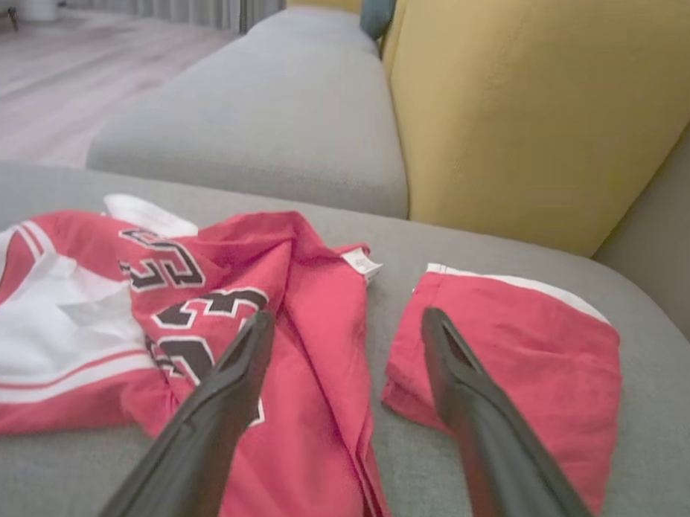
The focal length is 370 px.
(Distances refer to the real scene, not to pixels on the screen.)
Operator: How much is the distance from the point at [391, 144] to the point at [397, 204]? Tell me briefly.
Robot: Best guess: 168 mm.
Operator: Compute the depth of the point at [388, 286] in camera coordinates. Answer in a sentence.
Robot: The camera is 352 mm from the point at [388, 286].
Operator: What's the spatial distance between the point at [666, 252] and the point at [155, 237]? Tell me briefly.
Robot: Somewhere around 644 mm.
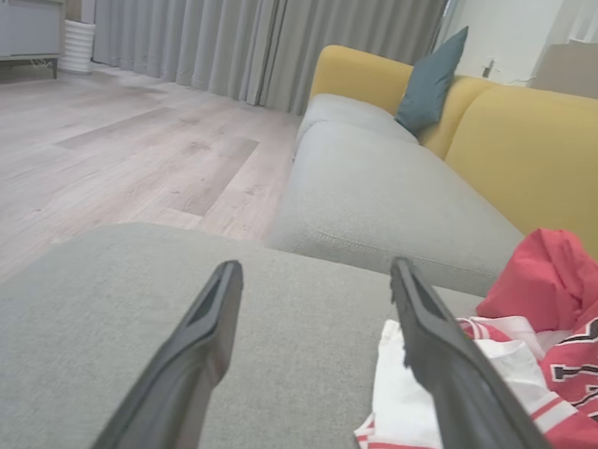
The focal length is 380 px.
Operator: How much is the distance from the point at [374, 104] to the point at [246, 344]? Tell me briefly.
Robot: Best guess: 2691 mm.
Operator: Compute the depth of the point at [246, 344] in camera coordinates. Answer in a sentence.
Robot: The camera is 304 mm from the point at [246, 344].
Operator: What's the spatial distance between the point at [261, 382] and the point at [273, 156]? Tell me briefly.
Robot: Somewhere around 2028 mm.
